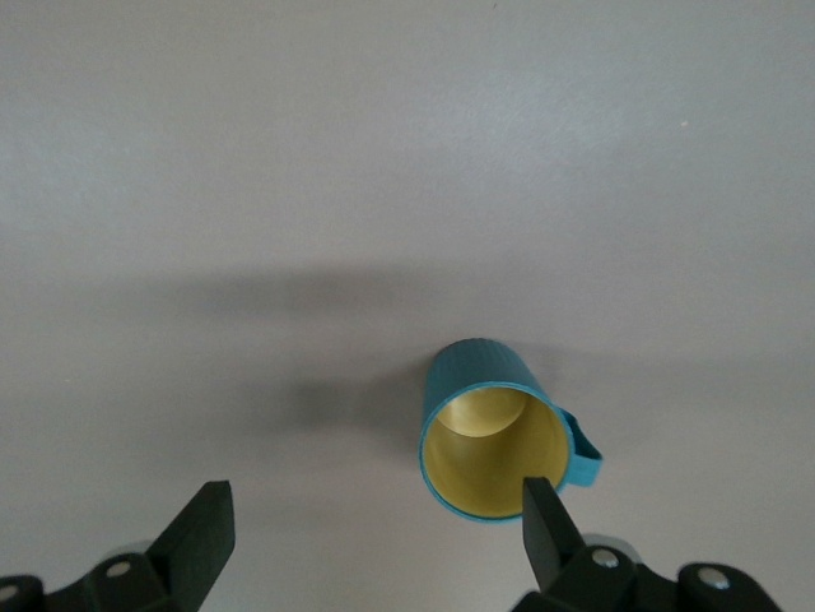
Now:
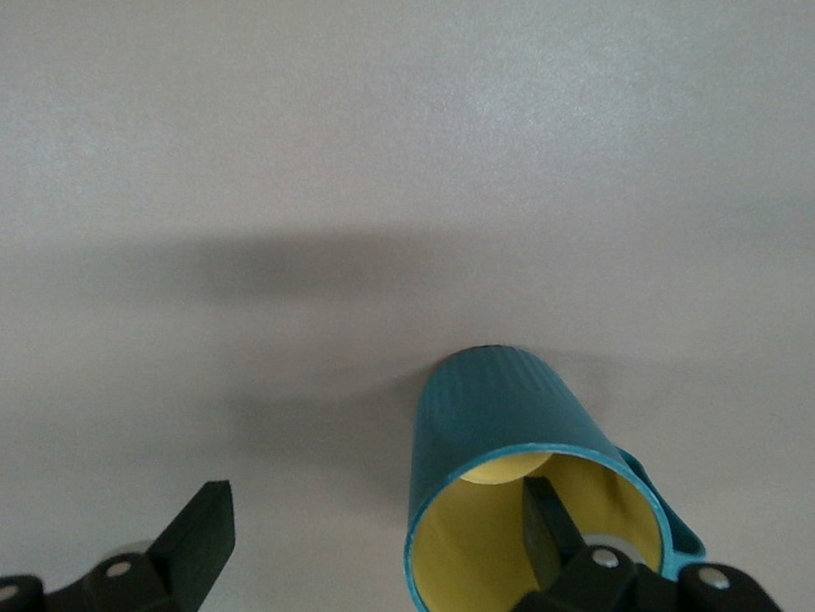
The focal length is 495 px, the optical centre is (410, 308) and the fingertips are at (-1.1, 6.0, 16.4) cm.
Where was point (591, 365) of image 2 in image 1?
[544, 353]
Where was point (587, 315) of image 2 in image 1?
[541, 319]
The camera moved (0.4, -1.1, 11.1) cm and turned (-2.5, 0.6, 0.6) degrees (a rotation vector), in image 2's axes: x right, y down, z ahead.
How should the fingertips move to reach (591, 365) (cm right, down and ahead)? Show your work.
Same point in image 1: (544, 353)
Lens distortion: small
Corrected for the turn = (544, 353) rotated by (2.5, -0.6, -0.6) degrees = (538, 330)
Shift in x = 538 - 591 = -53 px
Pixels from centre = 538 - 410 = 128 px
Depth = (focal length · move right - pixels from centre · move ahead) / shift = (495 · 0.4 - 128 · 11.1) / (-53) = (198 - 1420.8) / (-53) = -1222.8 / (-53) = 23.1 cm
Right of the camera = (x - centre x) · depth / focal length = (591 - 410) · 23.1 / 495 = 8.4 cm
Down from the camera = (y - centre y) · depth / focal length = (365 - 308) · 23.1 / 495 = 2.7 cm
Offset = (right, down, depth) - fingertips = (8.4, 2.7, 23.1) - (-1.1, 6.0, 16.4) = (9.5, -3.3, 6.7) cm
Would closing now pinch that exact spot? no
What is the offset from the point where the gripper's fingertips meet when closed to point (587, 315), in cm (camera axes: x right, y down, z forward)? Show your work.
Same point in image 1: (541, 319)
Lens distortion: small
Corrected for the turn = (541, 319) rotated by (2.5, -0.6, -0.6) degrees = (535, 296)
Shift in x = 535 - 587 = -52 px
Pixels from centre = 535 - 410 = 125 px
Depth = (focal length · move right - pixels from centre · move ahead) / shift = (495 · 0.4 - 125 · 11.1) / (-52) = (198 - 1387.5) / (-52) = -1189.5 / (-52) = 22.9 cm
Right of the camera = (x - centre x) · depth / focal length = (587 - 410) · 22.9 / 495 = 8.2 cm
Down from the camera = (y - centre y) · depth / focal length = (315 - 308) · 22.9 / 495 = 0.3 cm
Offset = (right, down, depth) - fingertips = (8.2, 0.3, 22.9) - (-1.1, 6.0, 16.4) = (9.3, -5.7, 6.5) cm
Would closing now pinch that exact spot? no
